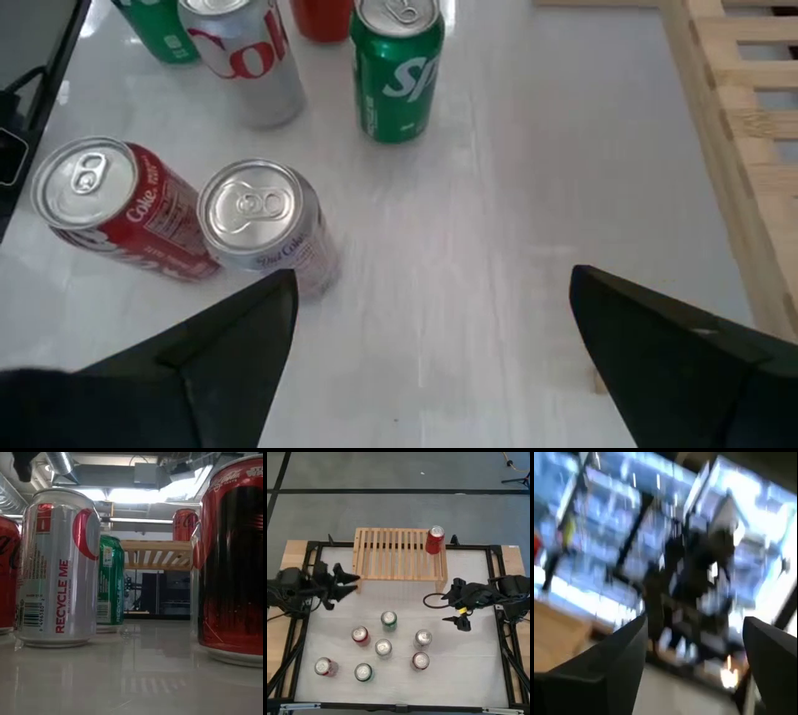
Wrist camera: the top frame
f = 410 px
point (x=428, y=413) depth value	28 centimeters
the silver can near (x=264, y=224) distance from lens	20 centimeters
point (x=564, y=341) distance to camera	30 centimeters
camera range to point (x=668, y=393)	7 centimeters
